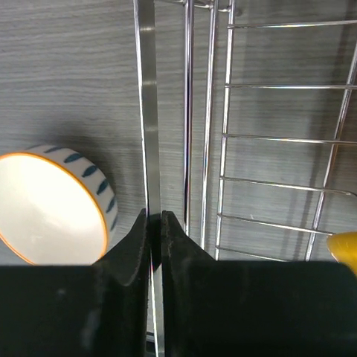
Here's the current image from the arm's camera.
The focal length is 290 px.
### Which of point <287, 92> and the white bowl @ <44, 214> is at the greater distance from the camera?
the white bowl @ <44, 214>

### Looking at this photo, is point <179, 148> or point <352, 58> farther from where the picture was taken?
point <179, 148>

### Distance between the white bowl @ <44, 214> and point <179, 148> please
about 13.5cm

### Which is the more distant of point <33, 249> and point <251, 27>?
point <33, 249>

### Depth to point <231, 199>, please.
about 22.8cm

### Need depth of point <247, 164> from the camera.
about 21.3cm

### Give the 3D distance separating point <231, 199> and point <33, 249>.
about 17.4cm

